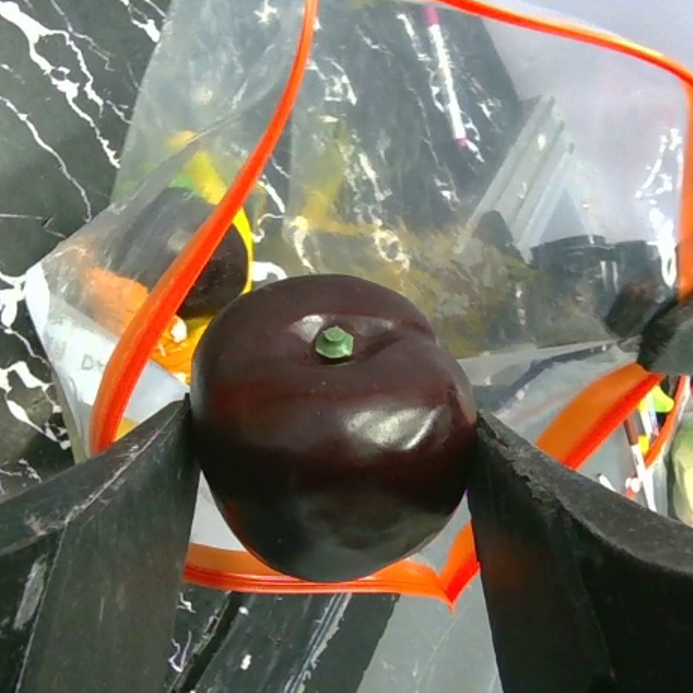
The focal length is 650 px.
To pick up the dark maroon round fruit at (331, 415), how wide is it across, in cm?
Measured across, the dark maroon round fruit at (331, 415) comes to 5.5 centimetres.
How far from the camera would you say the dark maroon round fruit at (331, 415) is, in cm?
From the lens, the dark maroon round fruit at (331, 415) is about 11.7 centimetres away.
